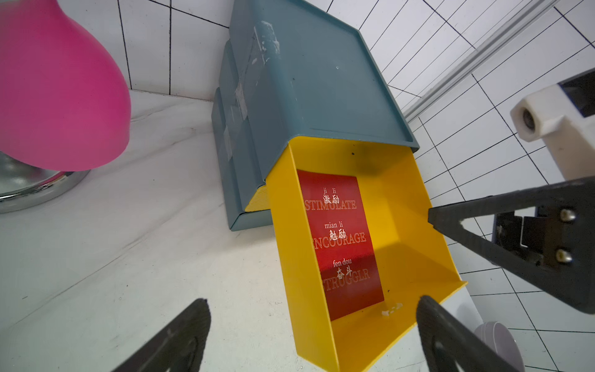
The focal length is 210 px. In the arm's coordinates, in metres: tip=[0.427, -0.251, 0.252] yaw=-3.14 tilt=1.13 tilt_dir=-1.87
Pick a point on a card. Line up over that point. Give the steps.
Card: at (341, 241)
Spot straight below the gripper: (209, 320)
Offset right in the picture ≈ 0.090 m
Offset up in the picture ≈ 0.066 m
Picture right, in the arm's axes = (cos(yaw), sin(yaw)) = (cos(-3.14), sin(-3.14)) = (-1.000, -0.002)
Picture up, in the arm's axes = (-sin(yaw), cos(yaw)) = (0.002, -1.000)
Move = offset right * picture right + offset up * picture up = 0.090 * (-1.000, -0.002) + 0.066 * (0.002, -1.000) = (-0.090, -0.066) m
Goal = tip + move = (0.427, -0.251) + (-0.090, -0.066) = (0.337, -0.317) m
Distance to move = sqrt((-0.090)^2 + (-0.066)^2) = 0.112 m
Lined up to begin with (within 0.02 m)? 0.112 >= 0.02, so no
